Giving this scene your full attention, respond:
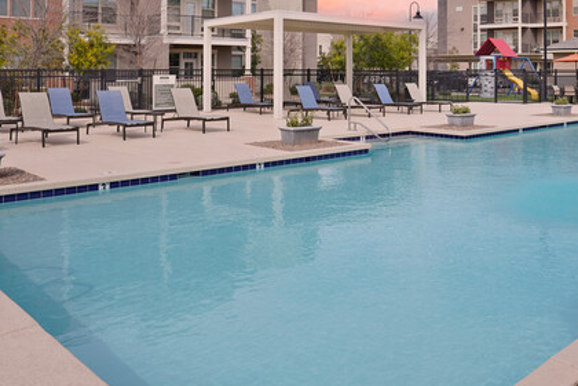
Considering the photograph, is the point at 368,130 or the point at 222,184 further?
the point at 368,130

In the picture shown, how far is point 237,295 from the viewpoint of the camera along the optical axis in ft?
19.2

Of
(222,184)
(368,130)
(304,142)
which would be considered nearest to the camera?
(222,184)

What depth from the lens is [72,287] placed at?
6168 millimetres

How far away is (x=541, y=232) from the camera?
24.6ft

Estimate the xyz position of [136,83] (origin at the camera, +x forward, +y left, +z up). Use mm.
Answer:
(26180, 5973, 4464)

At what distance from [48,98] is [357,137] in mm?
7270

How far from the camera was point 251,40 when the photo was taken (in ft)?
123

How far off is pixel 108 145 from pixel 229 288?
8.82 m

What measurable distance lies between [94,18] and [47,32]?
7494mm

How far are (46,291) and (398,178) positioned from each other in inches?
259

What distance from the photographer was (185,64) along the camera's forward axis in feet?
113

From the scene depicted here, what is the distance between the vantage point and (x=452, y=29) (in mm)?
69673

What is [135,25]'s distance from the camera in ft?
96.5

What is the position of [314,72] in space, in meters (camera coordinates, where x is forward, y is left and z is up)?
(30.68, -1.29, 5.91)

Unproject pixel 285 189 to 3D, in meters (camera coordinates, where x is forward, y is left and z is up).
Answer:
(10.32, 0.02, 0.08)

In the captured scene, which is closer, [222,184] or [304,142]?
[222,184]

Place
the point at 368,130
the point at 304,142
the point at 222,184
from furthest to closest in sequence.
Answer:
the point at 368,130 > the point at 304,142 > the point at 222,184

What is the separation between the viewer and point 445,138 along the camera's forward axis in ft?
53.0

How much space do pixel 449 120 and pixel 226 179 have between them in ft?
29.6

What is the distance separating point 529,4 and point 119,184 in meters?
59.4

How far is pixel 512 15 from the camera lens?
200 feet
